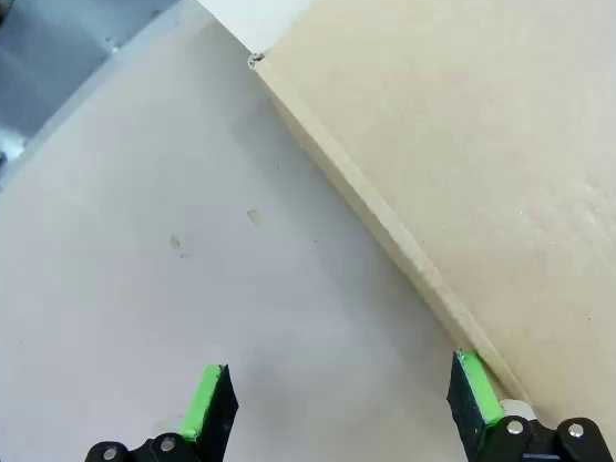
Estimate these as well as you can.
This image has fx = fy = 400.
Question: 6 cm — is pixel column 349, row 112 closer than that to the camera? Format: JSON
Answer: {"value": false}

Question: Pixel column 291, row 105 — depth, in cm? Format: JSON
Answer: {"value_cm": 15.3}

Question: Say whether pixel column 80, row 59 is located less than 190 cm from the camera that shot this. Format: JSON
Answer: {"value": true}

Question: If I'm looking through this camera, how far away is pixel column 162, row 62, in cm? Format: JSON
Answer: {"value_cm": 29.6}

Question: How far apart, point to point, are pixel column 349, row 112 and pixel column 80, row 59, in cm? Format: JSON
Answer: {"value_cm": 172.2}

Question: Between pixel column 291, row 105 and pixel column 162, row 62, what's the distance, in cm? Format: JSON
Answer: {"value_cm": 20.3}

